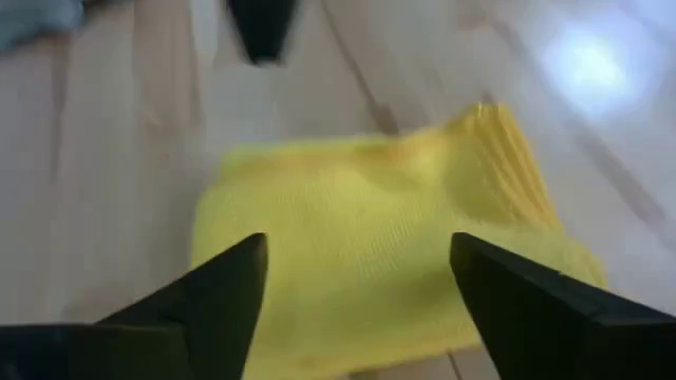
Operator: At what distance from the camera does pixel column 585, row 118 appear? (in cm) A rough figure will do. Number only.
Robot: 20
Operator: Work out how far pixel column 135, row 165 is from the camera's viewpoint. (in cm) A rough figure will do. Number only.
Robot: 20
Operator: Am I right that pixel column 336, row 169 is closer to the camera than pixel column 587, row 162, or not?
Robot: Yes.
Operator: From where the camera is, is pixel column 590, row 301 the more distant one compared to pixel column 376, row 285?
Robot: No.
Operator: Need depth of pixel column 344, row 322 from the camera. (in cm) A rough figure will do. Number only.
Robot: 13
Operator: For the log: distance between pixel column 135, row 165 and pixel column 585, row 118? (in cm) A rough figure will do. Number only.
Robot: 27
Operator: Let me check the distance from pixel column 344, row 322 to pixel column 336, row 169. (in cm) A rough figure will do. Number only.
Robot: 7
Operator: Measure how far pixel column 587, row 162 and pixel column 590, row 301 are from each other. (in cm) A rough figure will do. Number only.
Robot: 16
